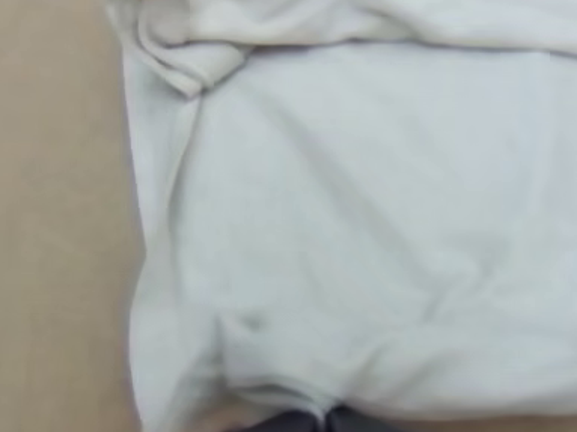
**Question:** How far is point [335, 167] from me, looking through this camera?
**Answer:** 21.1 centimetres.

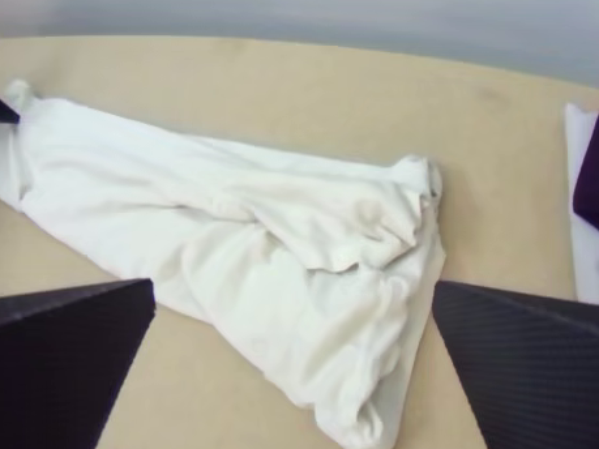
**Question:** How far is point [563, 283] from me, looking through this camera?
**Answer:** 30.4 centimetres.

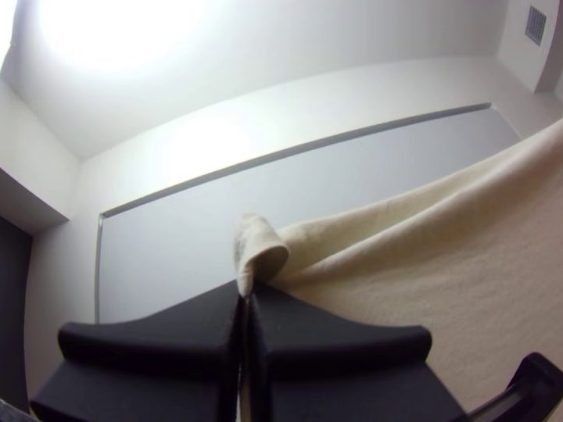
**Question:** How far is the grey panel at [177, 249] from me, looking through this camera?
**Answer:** 82.7 centimetres.

